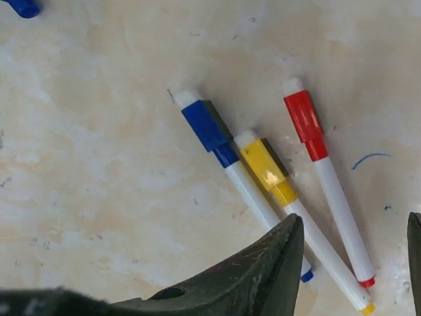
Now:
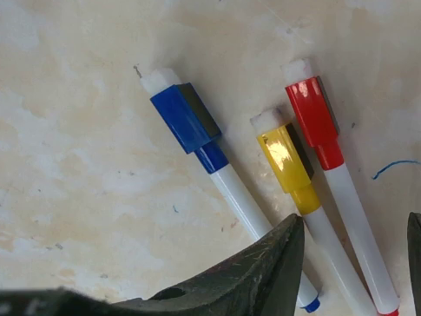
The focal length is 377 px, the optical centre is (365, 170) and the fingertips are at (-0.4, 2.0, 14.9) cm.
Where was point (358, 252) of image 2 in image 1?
[340, 229]
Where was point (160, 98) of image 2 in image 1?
[188, 110]
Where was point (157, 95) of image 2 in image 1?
[186, 107]
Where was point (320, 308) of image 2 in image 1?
[313, 280]
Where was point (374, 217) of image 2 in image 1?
[353, 200]
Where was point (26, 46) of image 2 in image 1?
[87, 78]
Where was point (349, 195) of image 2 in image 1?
[332, 183]
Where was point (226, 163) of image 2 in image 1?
[237, 160]
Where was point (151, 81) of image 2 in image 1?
[182, 97]
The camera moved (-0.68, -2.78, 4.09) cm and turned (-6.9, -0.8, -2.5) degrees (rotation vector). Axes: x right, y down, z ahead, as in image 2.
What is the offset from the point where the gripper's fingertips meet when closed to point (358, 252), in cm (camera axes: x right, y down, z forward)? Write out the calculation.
In image 1: (340, 229)
Lens distortion: small
Without the rotation = (340, 229) rotated by (6.9, 0.8, 2.5) degrees = (344, 182)
Disparity in y = 182 − 252 = -70 px
Pixels from centre = 182 − 170 = 12 px
Depth = (focal length × move down − pixels from centre × move ahead) ÷ disparity = (377 × (-2.78) − 12 × 4.09) ÷ (-70) = (-1048.06 − 49.08) ÷ (-70) = -1097.14 ÷ (-70) = 15.7 cm
Right of the camera = (x − centre x) × depth ÷ focal length = (358 − 365) × 15.7 ÷ 377 = -0.3 cm
Down from the camera = (y − centre y) × depth ÷ focal length = (252 − 170) × 15.7 ÷ 377 = 3.4 cm
From the fingertips = (right, down, depth) − fingertips = (-0.3, 3.4, 15.7) − (-0.4, 2.0, 14.9) = (0.1, 1.4, 0.8) cm
Would closing now pinch that exact spot? maybe
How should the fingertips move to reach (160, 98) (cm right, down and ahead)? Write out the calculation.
In image 1: (188, 110)
Lens distortion: small
Without the rotation = (188, 110) rotated by (6.9, 0.8, 2.5) degrees = (193, 55)
Disparity in y = 55 − 98 = -43 px
Pixels from centre = 55 − 170 = -115 px
Depth = (focal length × move down − pixels from centre × move ahead) ÷ disparity = (377 × (-2.78) − (-115) × 4.09) ÷ (-43) = (-1048.06 − (-470.35)) ÷ (-43) = -577.71 ÷ (-43) = 13.4 cm
Right of the camera ≈ -7.4 cm
Down from the camera ≈ -2.6 cm
From the fingertips = (right, down, depth) − fingertips = (-7.4, -2.6, 13.4) − (-0.4, 2.0, 14.9) = (-7.0, -4.6, -1.5) cm
Would closing now pinch that exact spot? no
